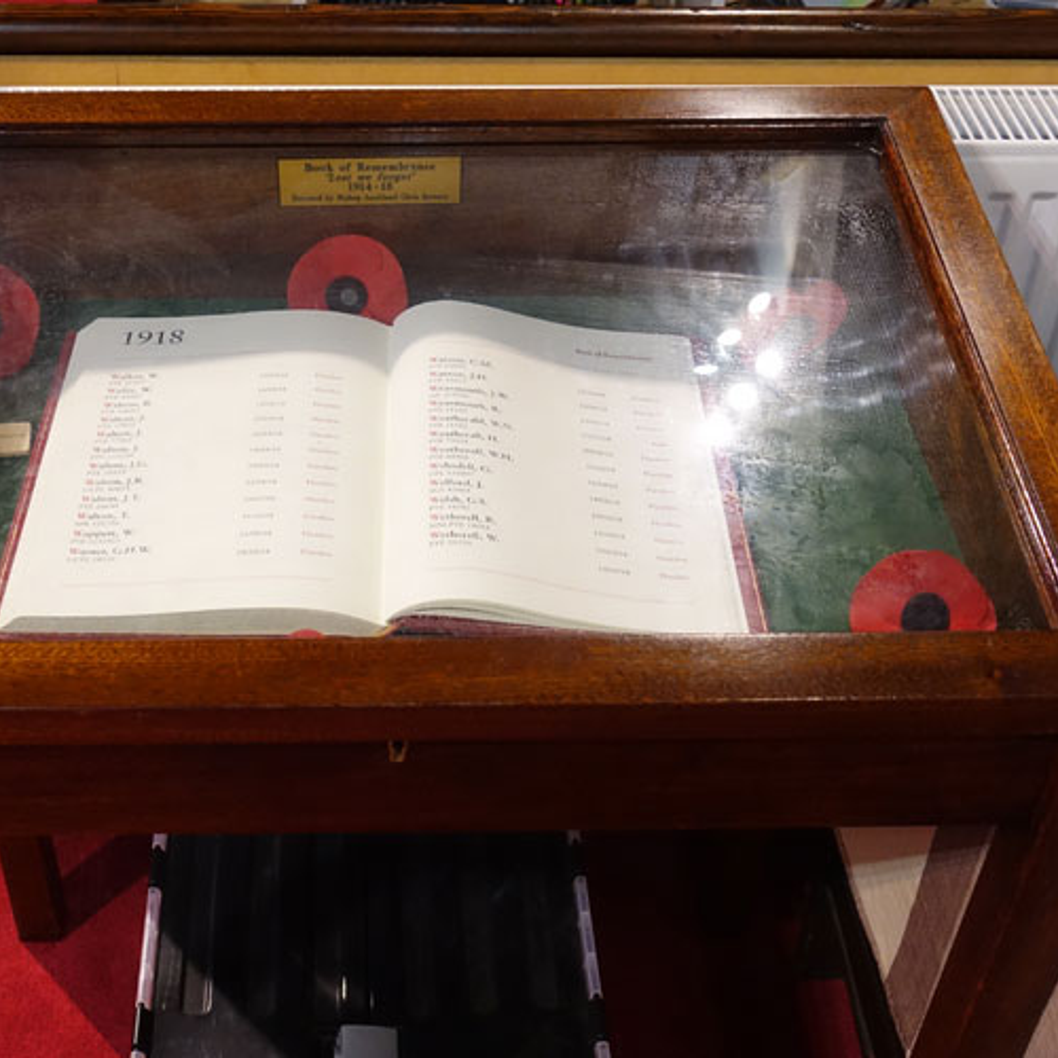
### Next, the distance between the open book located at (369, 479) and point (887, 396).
~331 mm

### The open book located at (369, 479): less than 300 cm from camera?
Yes

